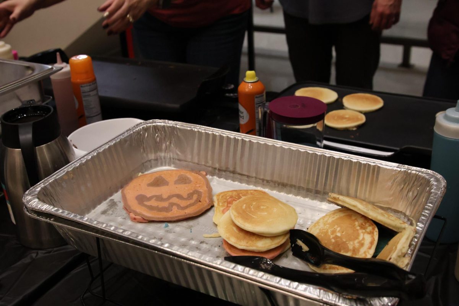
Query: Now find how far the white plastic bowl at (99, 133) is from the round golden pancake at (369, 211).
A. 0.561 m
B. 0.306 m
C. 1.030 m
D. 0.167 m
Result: A. 0.561 m
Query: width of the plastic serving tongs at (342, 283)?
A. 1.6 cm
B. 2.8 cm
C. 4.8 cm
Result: C. 4.8 cm
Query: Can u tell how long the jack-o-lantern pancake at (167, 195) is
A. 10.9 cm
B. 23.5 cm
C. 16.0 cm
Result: C. 16.0 cm
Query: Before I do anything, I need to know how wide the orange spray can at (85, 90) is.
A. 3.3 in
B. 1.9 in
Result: B. 1.9 in
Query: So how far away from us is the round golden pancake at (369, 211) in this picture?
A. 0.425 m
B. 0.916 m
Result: B. 0.916 m
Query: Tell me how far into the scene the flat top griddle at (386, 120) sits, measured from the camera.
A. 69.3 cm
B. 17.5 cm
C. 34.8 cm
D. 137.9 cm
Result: D. 137.9 cm
